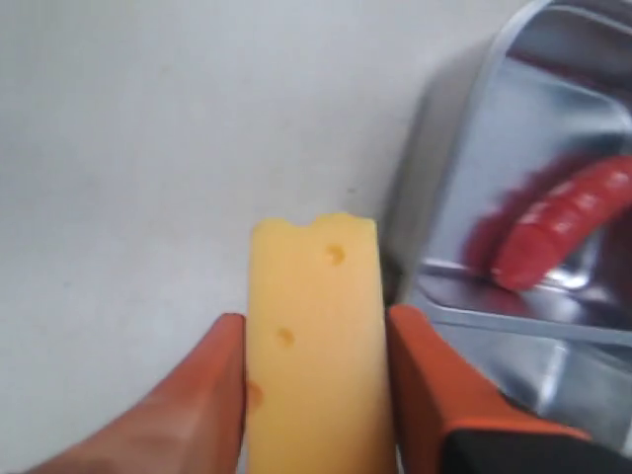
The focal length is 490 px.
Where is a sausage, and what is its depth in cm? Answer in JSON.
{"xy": [556, 224], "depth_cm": 23.6}
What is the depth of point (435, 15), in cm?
23.3
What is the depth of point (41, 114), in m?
0.196
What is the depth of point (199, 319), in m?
0.226
